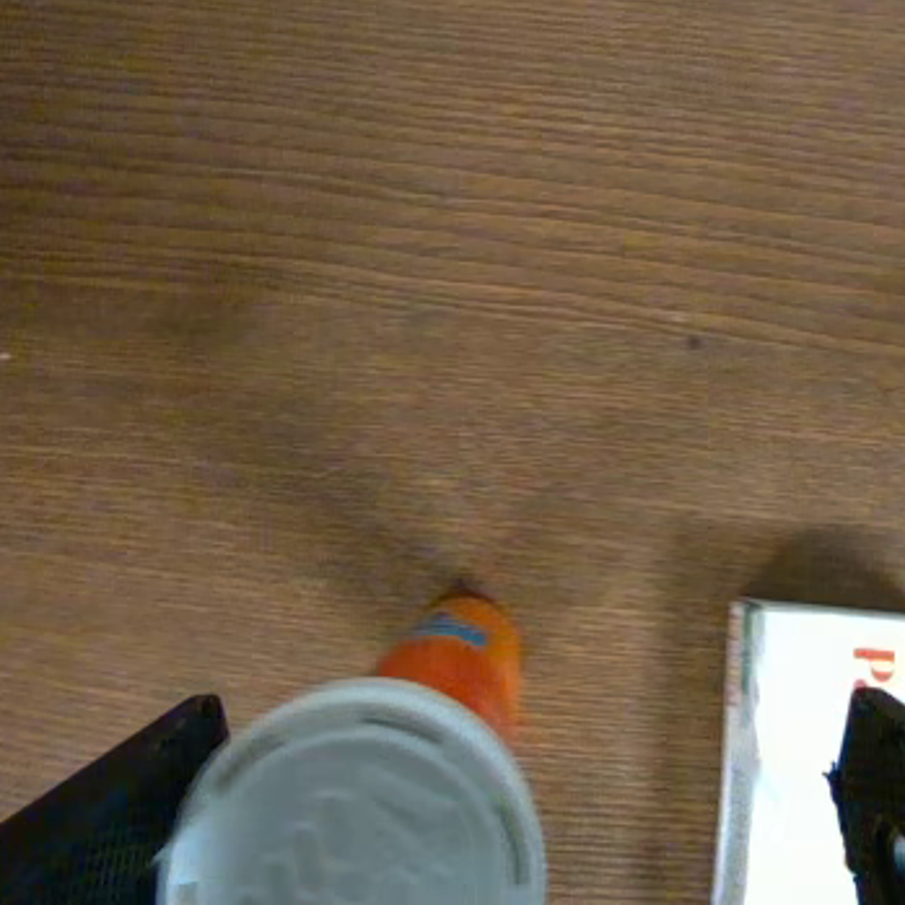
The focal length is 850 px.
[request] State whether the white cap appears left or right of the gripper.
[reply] left
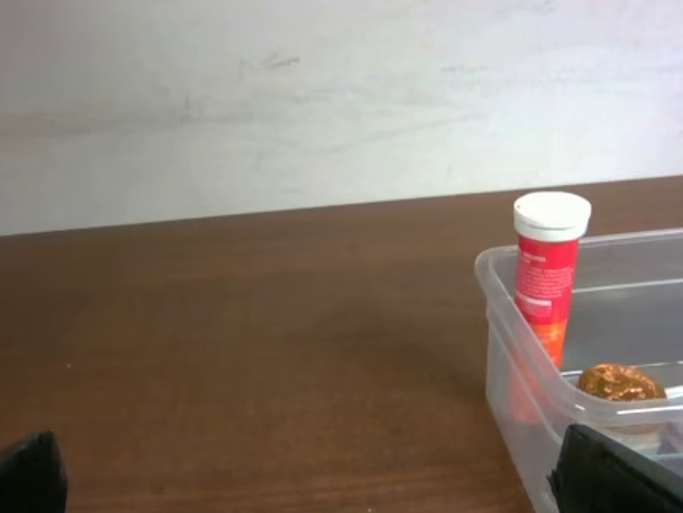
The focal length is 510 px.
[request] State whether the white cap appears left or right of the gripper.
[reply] right
